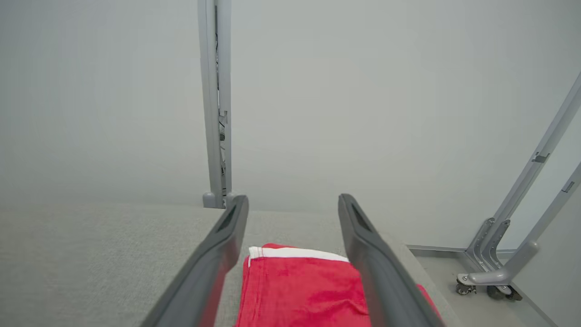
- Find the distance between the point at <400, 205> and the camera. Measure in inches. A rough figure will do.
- Estimated at 32 inches.
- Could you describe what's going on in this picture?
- Two dark gripper fingers reach over a grey surface where a piece of red fabric with a white edge is lying. Behind it are pale, plain panels with metal posts, and a metal stand on caster wheels rests on the floor to the right.
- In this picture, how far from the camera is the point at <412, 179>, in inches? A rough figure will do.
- Maybe 30 inches.
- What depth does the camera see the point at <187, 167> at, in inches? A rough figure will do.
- Close to 27 inches.
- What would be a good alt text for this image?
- A robot gripper hovers near a red cloth with white trim on a grey table.
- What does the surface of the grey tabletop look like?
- Finely speckled grey
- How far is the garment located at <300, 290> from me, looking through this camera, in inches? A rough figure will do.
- Close to 10 inches.
